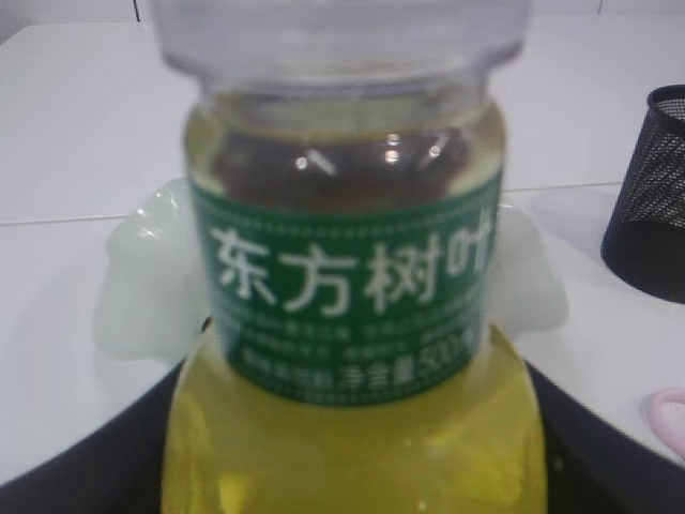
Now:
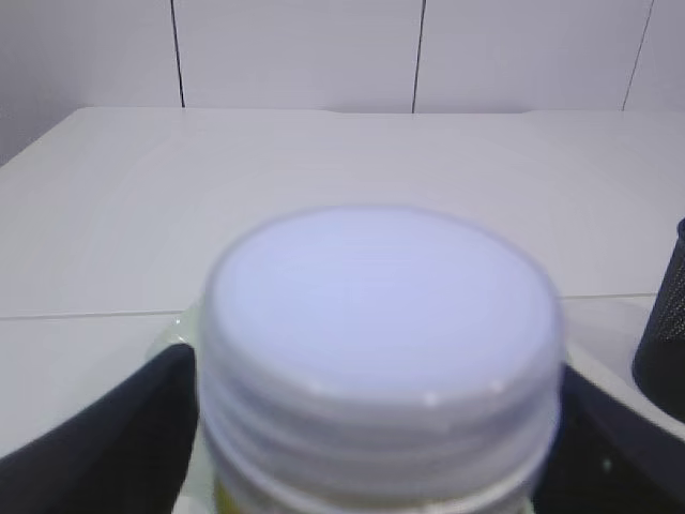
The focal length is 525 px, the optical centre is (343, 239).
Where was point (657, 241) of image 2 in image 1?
[631, 135]
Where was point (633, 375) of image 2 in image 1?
[602, 257]
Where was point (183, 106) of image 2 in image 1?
[138, 21]
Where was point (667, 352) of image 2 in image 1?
[636, 229]
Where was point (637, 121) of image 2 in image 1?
[614, 24]
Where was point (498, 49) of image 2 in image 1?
out of view
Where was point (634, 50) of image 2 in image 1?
out of view
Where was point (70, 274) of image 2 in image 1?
[26, 187]
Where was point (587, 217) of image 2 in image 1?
[561, 116]
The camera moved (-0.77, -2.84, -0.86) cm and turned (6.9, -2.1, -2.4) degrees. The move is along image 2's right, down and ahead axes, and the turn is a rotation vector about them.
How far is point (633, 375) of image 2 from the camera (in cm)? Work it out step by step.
Same point in image 1: (602, 257)
Lens distortion: small
With the camera's turn undone = (602, 257) rotated by (-6.9, 2.1, 2.4) degrees = (628, 333)
Parallax in y = 333 - 375 = -42 px
Pixels from centre = 333 - 239 = 94 px
Depth = (focal length · move down - pixels from centre · move ahead) / parallax = (525 · (-2.84) - 94 · (-0.86)) / (-42) = (-1491 - (-80.84)) / (-42) = -1410.16 / (-42) = 33.6 cm
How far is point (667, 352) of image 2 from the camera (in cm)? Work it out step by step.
Same point in image 1: (636, 229)
Lens distortion: small
With the camera's turn undone = (636, 229) rotated by (-6.9, 2.1, 2.4) degrees = (663, 306)
Parallax in y = 306 - 352 = -46 px
Pixels from centre = 306 - 239 = 67 px
Depth = (focal length · move down - pixels from centre · move ahead) / parallax = (525 · (-2.84) - 67 · (-0.86)) / (-46) = (-1491 - (-57.62)) / (-46) = -1433.38 / (-46) = 31.2 cm
